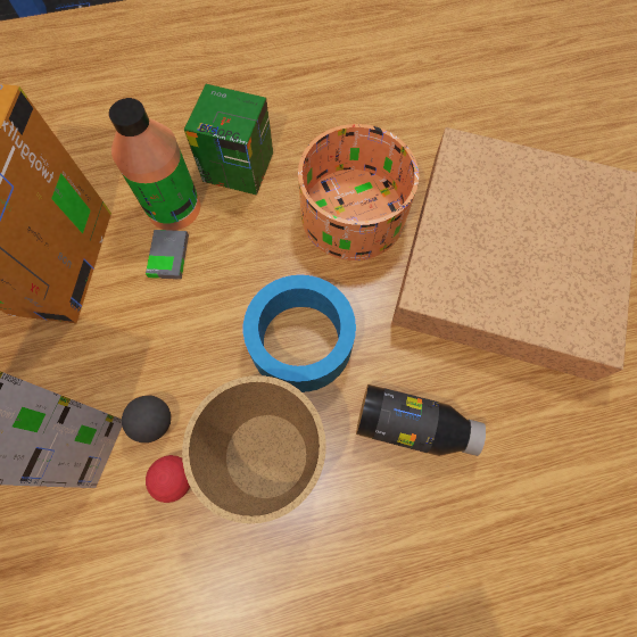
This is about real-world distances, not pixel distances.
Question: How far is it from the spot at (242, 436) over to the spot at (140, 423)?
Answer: ~93 mm

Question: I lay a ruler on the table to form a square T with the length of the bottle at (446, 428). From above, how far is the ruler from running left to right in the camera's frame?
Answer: ~76°

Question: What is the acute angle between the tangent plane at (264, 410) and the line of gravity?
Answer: ~14°

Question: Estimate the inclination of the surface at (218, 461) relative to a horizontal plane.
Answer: ~78°

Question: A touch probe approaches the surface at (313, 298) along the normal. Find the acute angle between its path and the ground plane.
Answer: ~0°

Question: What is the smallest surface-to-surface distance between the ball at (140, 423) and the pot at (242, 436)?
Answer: ~44 mm

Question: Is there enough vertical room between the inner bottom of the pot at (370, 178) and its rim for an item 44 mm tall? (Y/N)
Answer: Y

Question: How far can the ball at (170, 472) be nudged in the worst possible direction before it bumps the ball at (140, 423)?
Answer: ~17 mm

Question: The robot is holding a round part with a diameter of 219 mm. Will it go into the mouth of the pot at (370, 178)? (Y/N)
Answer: N

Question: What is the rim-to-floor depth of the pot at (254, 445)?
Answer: ~92 mm

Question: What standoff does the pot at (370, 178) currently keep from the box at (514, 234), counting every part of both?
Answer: ~13 mm

